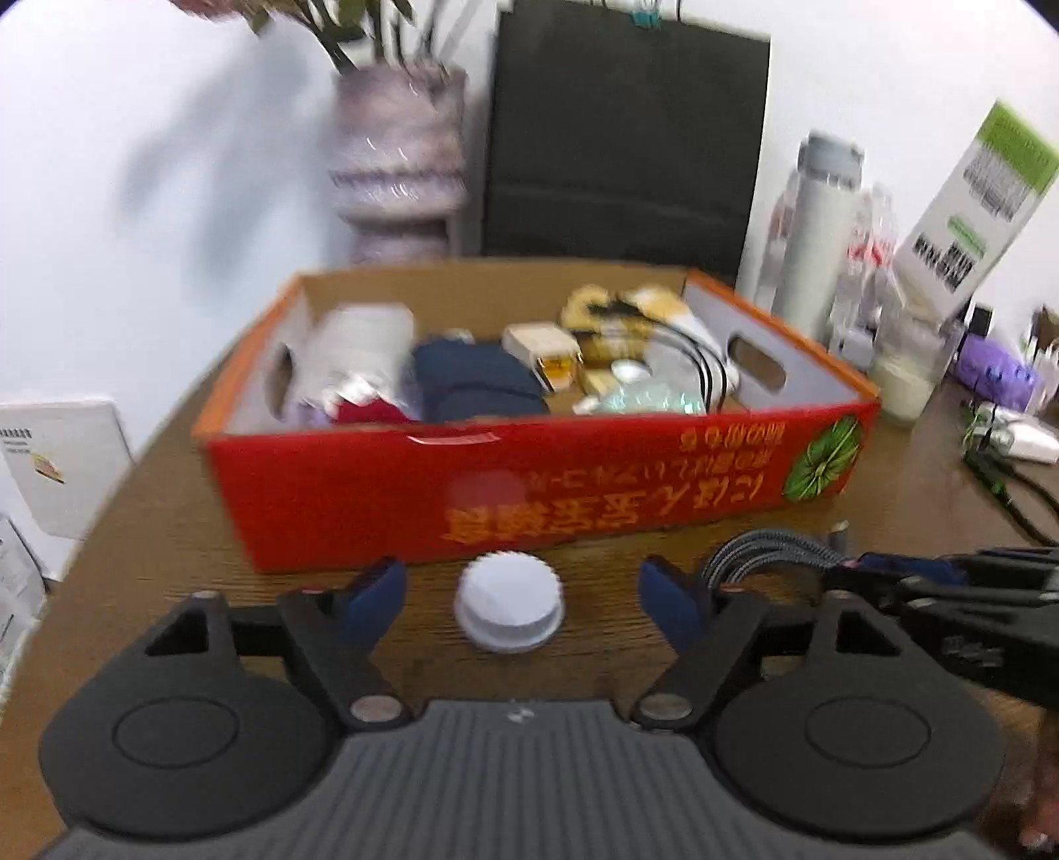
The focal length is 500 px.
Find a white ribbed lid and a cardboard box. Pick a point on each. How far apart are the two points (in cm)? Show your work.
White ribbed lid: at (509, 595), depth: about 17.3 cm
Cardboard box: at (336, 497), depth: about 16.7 cm
Offset across the image: about 7.1 cm
Depth offset = 17.3 - 16.7 = 0.6 cm
Distance = sqrt(offset across the image^2 + depth offset^2) = sqrt(7.1^2 + 0.6^2) = 7.1 cm
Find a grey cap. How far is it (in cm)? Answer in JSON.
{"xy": [821, 156], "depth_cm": 34.5}
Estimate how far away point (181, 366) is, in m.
0.557
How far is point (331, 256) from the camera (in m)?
0.510
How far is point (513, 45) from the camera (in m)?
0.321
